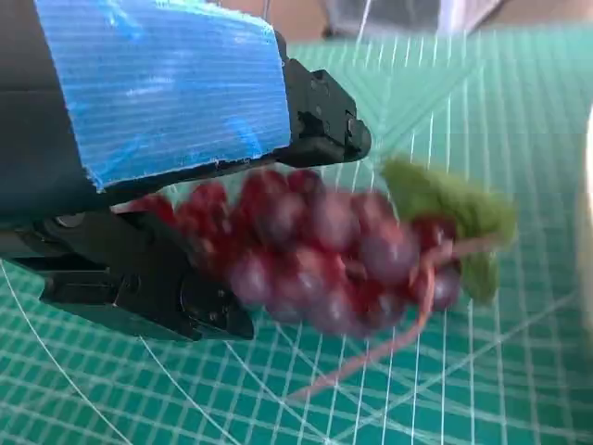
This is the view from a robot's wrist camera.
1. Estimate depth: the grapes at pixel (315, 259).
~10.0 cm
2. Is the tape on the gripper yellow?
No, it's blue.
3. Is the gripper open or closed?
The gripper is open, with a gap between its jaws.
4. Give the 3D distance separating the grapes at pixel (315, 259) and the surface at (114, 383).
~11.4 cm
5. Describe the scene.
A black gripper reaches in from the left over a green surface marked with white grid lines. A bunch of dark red fruit with a stem and foliage lies by its jaws. Part of a pale object shows at the right edge, and the background is blurry.
